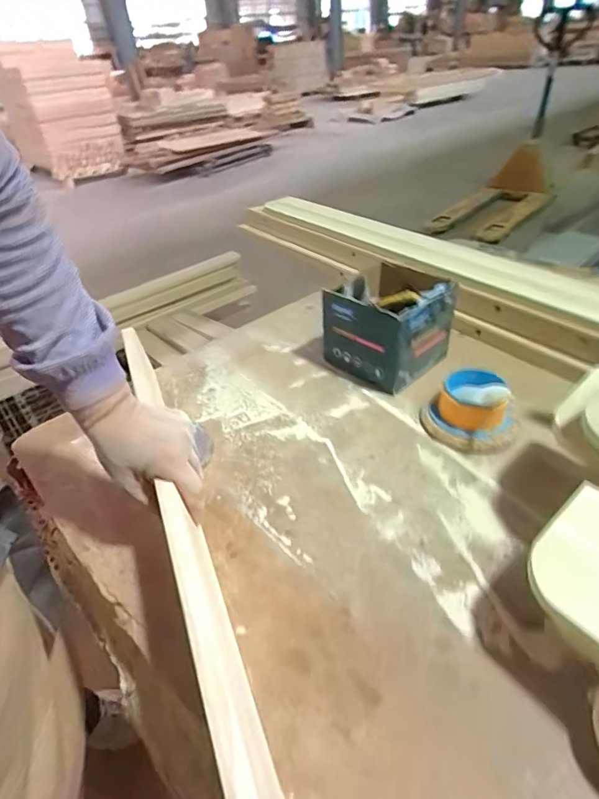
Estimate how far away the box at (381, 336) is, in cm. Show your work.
Edge pixels: (322, 325), (452, 325)
Real size ≈ 17.9 cm
Size in pixels = 452 - 322 = 130 px
Focal length ≈ 450 px
Depth = focal length * real size / size in pixels = 450 * 17.9 / 130 = 62.0 cm
